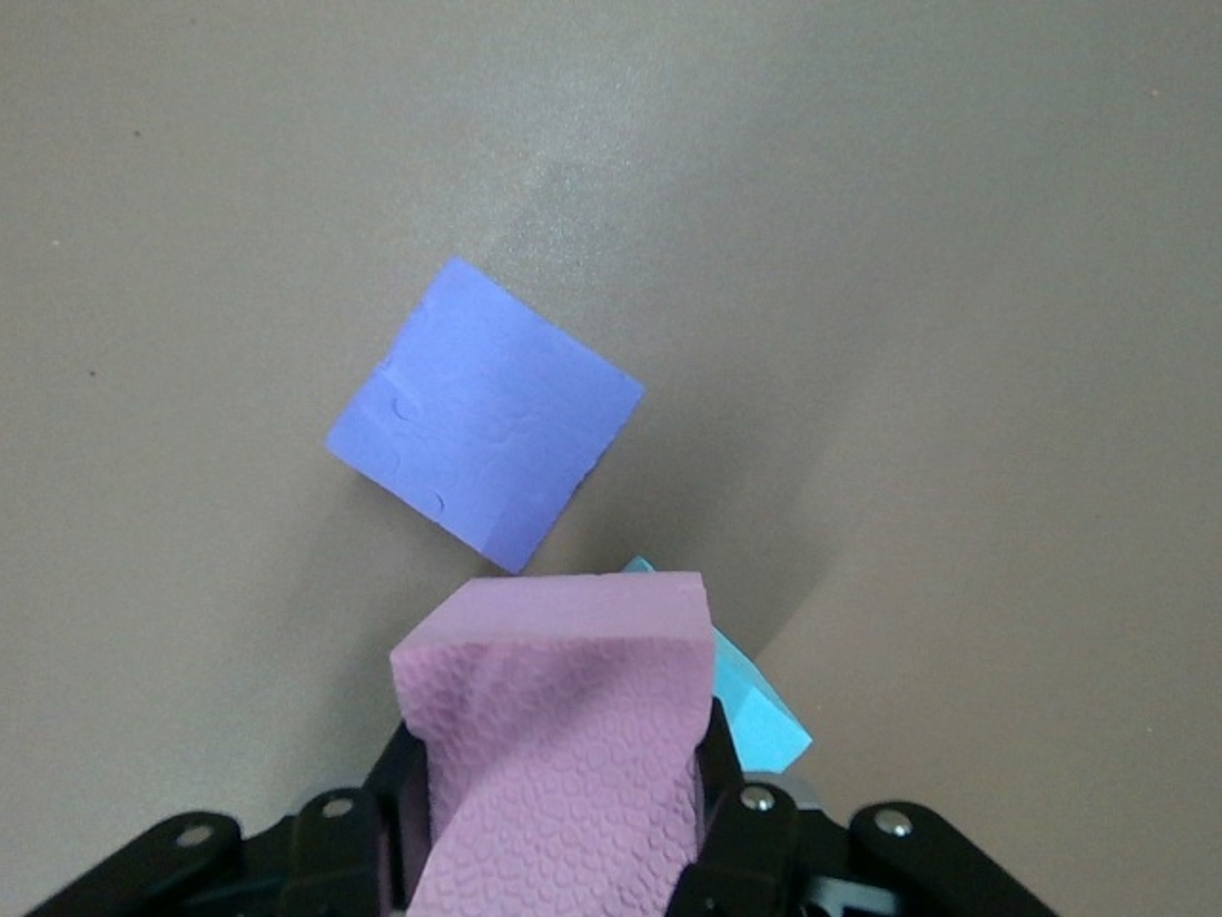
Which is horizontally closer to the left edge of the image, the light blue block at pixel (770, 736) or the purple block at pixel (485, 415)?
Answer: The purple block.
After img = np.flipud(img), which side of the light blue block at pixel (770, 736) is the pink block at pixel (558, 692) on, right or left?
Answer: Left.
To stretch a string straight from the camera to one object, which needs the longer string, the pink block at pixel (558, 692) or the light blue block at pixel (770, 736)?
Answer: The light blue block.
